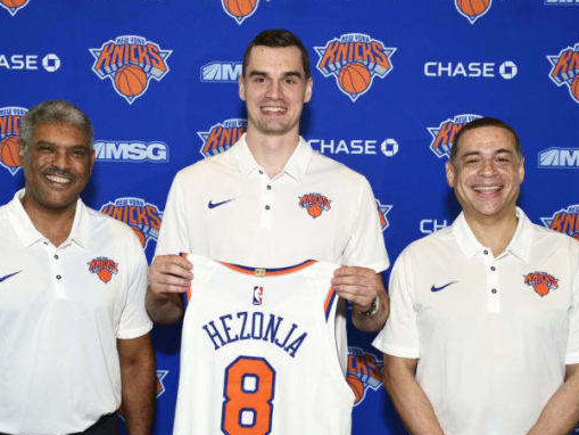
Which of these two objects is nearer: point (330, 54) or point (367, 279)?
point (367, 279)

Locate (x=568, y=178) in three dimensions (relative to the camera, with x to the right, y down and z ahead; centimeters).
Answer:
(129, -18, 304)

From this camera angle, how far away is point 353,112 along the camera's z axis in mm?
2998

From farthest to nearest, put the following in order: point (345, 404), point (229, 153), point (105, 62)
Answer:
point (105, 62) > point (229, 153) > point (345, 404)

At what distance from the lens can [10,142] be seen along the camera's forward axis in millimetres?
2962

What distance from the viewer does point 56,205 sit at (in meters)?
2.13

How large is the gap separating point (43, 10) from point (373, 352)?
221 cm

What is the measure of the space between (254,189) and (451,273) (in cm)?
72

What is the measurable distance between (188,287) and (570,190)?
1.94 m

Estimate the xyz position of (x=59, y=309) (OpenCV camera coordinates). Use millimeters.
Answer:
(-747, 298, 2072)

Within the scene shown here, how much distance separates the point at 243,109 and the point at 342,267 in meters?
1.23

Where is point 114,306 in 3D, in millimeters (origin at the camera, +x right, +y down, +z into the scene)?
(-606, 309, 2210)

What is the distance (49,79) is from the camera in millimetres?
2957

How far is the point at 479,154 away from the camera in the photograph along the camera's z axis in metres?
2.19

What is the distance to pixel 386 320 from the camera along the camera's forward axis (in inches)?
88.1

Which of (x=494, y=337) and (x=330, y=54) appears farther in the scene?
(x=330, y=54)

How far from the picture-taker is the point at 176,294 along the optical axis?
7.57ft

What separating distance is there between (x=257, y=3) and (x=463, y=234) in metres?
1.47

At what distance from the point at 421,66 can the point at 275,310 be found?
1.53 m

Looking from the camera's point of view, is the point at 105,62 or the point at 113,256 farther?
the point at 105,62

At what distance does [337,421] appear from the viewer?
6.53ft

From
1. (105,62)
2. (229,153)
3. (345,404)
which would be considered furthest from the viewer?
(105,62)

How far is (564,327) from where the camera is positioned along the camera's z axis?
214 centimetres
